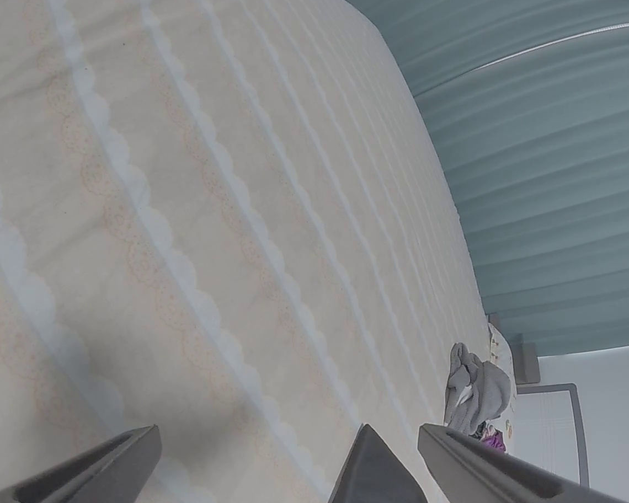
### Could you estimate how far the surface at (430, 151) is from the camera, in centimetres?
Approximately 103.4 cm.

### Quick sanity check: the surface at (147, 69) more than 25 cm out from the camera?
No.

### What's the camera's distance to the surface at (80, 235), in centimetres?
Approximately 11.7 cm.

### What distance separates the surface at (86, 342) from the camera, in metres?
Approximately 0.106 m.

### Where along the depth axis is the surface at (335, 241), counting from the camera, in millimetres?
Approximately 303 mm.

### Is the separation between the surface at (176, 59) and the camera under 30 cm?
Yes.

